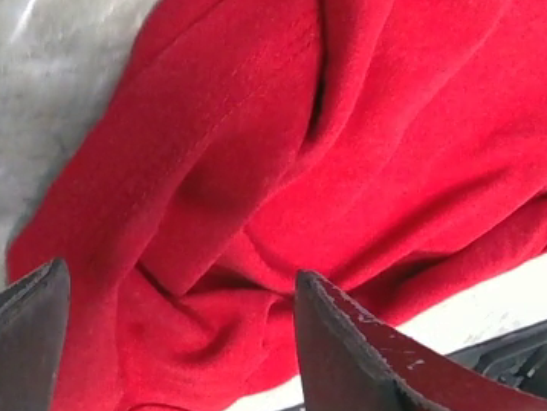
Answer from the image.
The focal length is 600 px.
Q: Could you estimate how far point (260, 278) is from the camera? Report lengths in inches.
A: 8.9 inches.
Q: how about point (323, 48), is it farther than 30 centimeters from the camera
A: No
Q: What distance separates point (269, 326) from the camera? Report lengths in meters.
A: About 0.241 meters from the camera.
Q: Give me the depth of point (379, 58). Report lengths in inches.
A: Close to 7.4 inches.
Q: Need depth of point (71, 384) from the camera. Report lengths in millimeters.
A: The depth is 182 millimeters.
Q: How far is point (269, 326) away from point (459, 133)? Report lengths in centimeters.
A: Around 12.1 centimeters.
